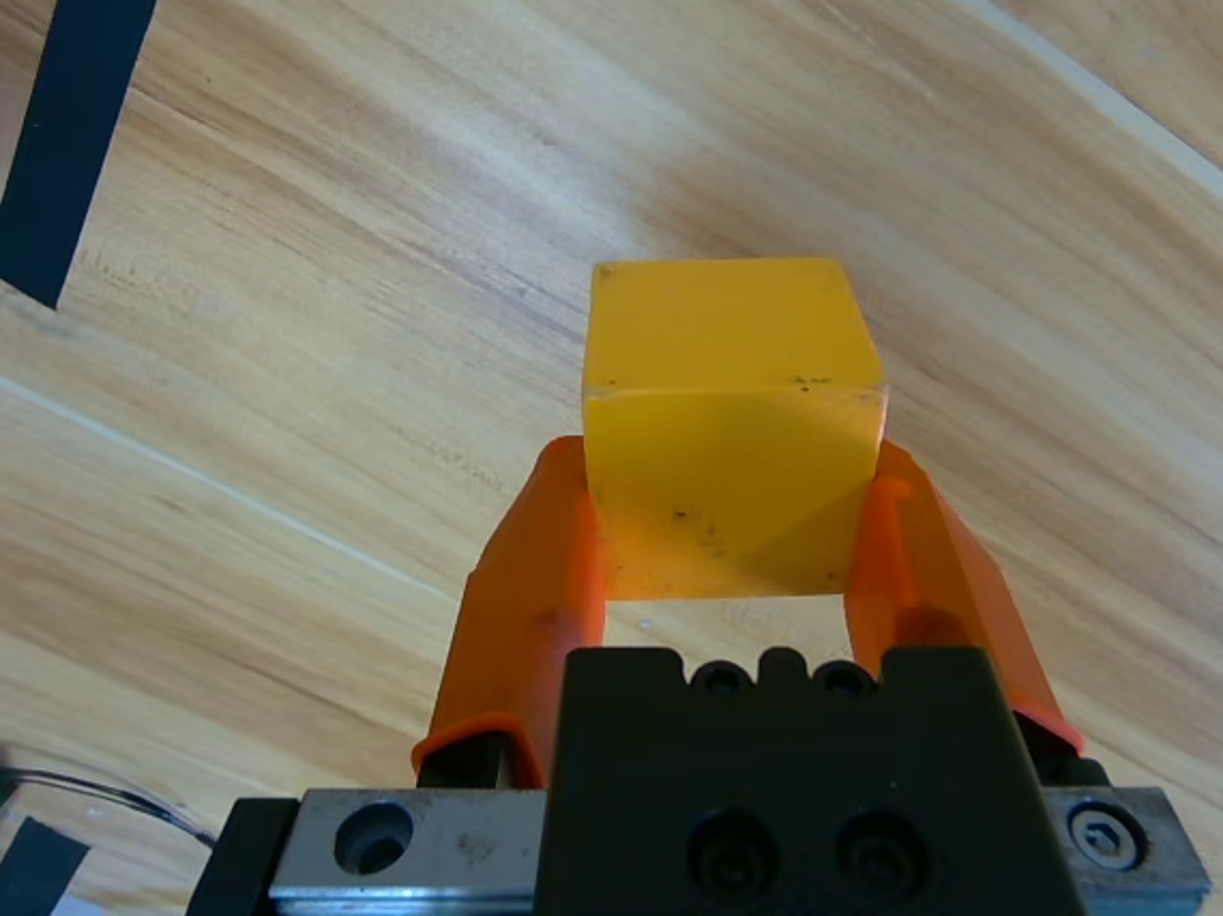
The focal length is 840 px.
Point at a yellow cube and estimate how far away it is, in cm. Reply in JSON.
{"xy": [732, 389], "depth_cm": 11.6}
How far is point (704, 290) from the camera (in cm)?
13.4
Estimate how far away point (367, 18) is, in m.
0.20
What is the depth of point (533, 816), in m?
0.08
